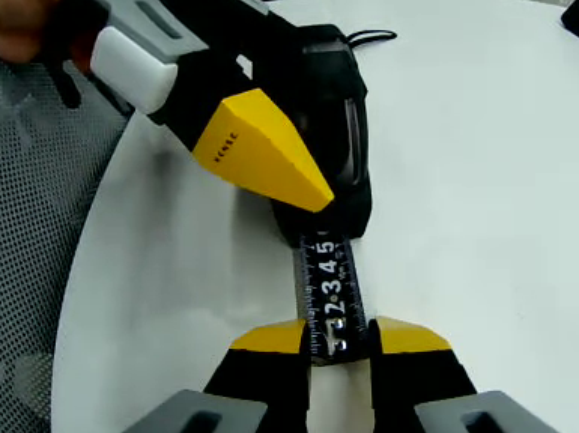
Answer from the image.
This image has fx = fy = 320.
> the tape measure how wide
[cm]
2.4
